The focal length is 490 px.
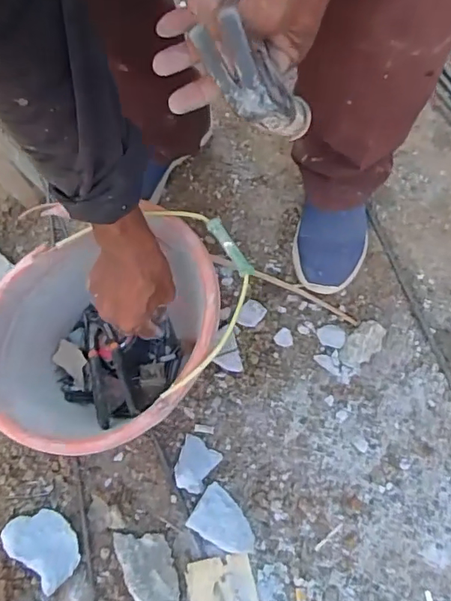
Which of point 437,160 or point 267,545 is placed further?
point 437,160

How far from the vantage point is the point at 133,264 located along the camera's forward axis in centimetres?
50.7

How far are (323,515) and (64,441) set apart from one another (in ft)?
1.171

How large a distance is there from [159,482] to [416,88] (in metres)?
0.576

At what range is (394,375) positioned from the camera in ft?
2.358

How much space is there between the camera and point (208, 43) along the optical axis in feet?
0.954

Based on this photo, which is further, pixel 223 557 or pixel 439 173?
pixel 439 173

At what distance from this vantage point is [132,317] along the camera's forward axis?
1.755 ft

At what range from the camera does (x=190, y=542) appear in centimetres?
64.2

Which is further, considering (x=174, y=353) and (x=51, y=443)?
(x=174, y=353)

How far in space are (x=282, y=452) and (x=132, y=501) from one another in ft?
0.701

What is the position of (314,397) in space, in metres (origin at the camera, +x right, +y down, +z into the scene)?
(0.131, 0.143, 0.722)

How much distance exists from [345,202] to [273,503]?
43.8cm

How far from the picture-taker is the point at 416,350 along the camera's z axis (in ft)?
2.376

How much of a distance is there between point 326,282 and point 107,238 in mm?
367

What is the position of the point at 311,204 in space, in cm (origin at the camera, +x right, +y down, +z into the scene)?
(13.2, -14.8, 74.6)

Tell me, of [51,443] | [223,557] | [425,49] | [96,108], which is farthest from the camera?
[223,557]

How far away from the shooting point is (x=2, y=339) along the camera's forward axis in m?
0.576

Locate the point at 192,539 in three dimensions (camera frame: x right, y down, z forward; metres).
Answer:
(-0.043, 0.311, 0.643)

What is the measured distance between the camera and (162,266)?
53.2cm

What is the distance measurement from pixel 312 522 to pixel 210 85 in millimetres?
548

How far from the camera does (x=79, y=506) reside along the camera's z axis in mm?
656

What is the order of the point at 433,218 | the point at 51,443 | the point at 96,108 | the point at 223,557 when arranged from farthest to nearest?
the point at 433,218 → the point at 223,557 → the point at 51,443 → the point at 96,108
